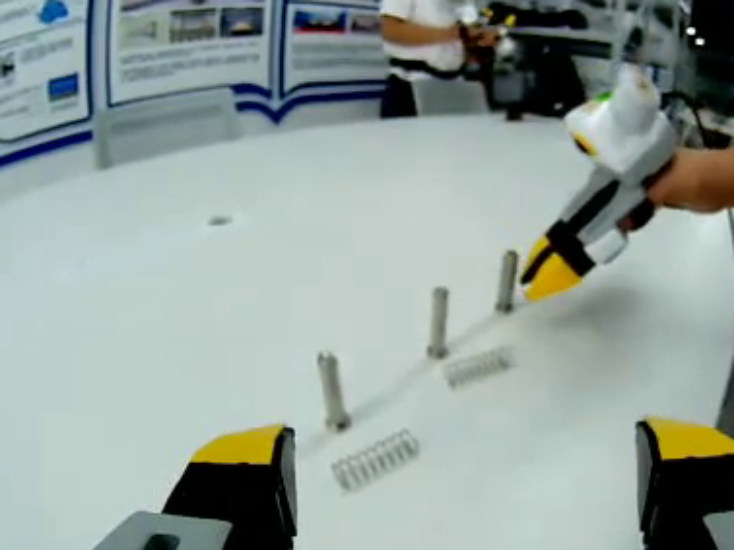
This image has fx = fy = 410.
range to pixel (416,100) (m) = 1.509
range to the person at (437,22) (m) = 1.356
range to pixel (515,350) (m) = 0.320
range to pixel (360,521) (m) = 0.200
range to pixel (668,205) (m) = 0.262
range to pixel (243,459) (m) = 0.094
